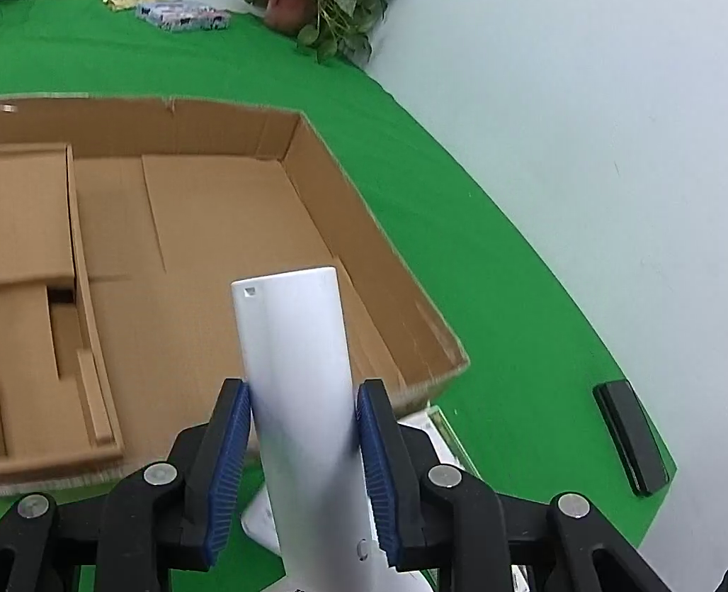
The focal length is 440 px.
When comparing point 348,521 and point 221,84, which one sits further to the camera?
point 221,84

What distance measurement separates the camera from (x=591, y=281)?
2.069 feet

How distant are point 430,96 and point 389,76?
5.68 inches

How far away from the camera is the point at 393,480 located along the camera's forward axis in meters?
0.081

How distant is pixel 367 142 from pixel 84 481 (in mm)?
625

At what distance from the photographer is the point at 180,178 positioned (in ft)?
1.326

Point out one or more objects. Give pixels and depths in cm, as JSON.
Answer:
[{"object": "cardboard insert", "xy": [29, 283], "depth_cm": 21.6}, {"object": "open cardboard box", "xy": [192, 213], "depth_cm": 38.3}, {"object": "black bar", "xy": [630, 435], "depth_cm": 45.4}]

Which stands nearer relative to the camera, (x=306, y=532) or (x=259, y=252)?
(x=306, y=532)

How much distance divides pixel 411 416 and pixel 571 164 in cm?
52.8

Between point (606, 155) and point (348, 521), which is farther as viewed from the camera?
point (606, 155)

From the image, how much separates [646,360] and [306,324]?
64.6 centimetres

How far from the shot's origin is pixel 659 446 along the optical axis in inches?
20.46

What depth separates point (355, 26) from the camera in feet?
2.814

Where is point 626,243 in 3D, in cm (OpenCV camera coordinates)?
(40.4, -7.4, 57.5)

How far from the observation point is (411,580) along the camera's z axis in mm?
122

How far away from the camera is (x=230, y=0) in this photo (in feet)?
3.080

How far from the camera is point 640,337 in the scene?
22.36 inches

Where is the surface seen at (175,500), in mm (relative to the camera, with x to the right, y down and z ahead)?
(-34, 39, 70)
